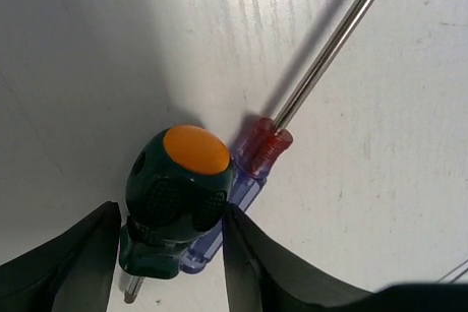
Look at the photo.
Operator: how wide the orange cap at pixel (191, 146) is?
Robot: Approximately 2.2cm.
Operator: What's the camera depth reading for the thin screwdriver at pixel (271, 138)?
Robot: Approximately 14.3cm.
